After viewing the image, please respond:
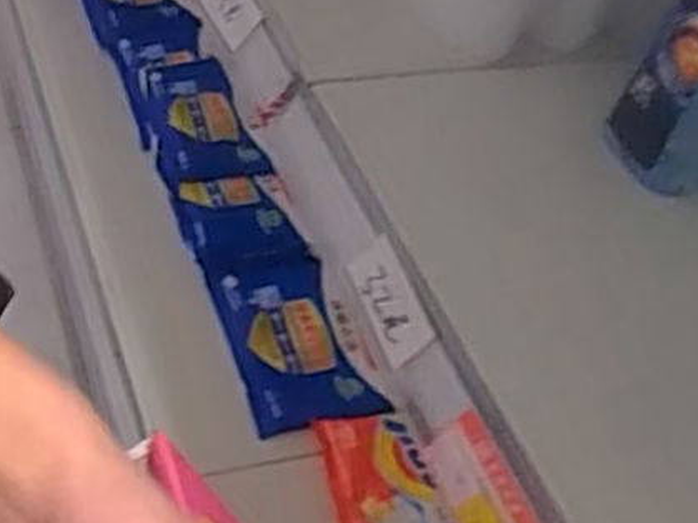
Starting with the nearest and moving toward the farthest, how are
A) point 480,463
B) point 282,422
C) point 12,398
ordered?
point 12,398 < point 480,463 < point 282,422

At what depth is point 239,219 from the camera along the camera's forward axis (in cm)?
123.0

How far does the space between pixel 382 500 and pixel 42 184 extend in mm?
627

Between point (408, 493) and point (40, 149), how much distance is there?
663mm

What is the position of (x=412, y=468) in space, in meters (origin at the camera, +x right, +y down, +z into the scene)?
(0.057, 0.203, 1.084)

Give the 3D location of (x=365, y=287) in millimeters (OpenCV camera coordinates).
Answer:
(7, 14, 591)

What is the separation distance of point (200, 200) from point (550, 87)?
61.5 cm

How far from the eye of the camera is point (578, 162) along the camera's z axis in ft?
2.307

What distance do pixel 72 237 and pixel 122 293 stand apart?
13.8cm

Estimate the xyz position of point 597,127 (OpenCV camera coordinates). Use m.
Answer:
(0.154, -0.087, 0.701)

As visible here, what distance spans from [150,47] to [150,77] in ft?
0.158

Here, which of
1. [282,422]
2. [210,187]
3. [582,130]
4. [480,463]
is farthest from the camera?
[210,187]

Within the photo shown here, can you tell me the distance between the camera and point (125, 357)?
118.9cm

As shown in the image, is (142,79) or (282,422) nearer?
(282,422)

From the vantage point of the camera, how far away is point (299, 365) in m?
1.154

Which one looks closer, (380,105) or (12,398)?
(12,398)

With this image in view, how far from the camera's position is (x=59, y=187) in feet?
4.262

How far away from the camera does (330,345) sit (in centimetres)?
116.2

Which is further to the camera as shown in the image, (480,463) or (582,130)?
(582,130)

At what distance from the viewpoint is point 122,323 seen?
1206 mm

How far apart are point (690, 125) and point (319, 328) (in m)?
0.585

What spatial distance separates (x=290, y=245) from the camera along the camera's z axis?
1216 millimetres

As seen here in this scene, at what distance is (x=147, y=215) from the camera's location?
4.142 feet
